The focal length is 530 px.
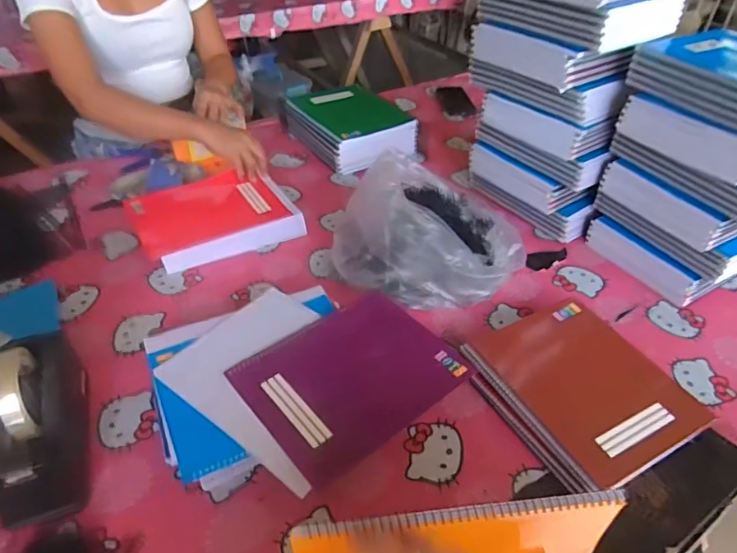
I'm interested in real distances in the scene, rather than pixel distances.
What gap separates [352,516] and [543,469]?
23.9 cm

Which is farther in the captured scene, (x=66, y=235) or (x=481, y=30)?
(x=66, y=235)

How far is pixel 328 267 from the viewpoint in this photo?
36.31 inches

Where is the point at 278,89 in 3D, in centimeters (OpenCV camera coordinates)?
(-43.2, -90.3, 260.3)

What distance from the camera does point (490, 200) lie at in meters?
1.10

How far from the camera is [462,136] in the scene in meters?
1.33

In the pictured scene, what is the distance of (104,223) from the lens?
1048 millimetres

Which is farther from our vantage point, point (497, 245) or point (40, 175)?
point (40, 175)

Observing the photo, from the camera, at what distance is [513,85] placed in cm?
92.7

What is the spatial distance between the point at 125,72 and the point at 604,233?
104.1 cm

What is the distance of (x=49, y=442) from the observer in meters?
0.60

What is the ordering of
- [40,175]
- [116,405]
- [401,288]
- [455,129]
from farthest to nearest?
[455,129] → [40,175] → [401,288] → [116,405]

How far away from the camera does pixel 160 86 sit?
125.0cm

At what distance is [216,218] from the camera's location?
1.02 meters

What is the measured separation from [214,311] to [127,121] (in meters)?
0.45

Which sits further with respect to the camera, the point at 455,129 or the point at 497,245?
the point at 455,129

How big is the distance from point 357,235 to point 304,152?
547 mm

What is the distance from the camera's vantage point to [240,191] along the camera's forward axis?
1073mm

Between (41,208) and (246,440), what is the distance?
75.1 cm

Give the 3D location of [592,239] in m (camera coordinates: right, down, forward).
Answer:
(0.433, -0.071, 1.007)

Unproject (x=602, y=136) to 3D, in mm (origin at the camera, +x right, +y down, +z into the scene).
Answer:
(404, -240, 899)

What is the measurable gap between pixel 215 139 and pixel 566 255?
70.6 centimetres

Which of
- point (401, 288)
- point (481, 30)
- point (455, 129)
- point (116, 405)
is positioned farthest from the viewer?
point (455, 129)
